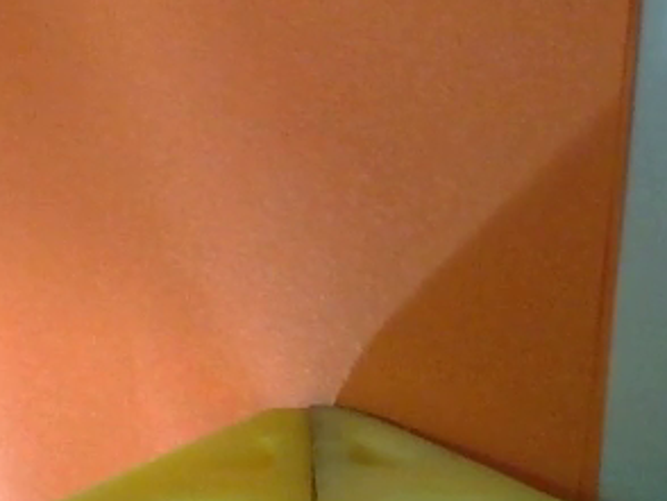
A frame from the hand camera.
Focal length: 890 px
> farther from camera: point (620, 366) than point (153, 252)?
no
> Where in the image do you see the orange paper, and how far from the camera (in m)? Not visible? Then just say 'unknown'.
(264, 1), 0.078 m
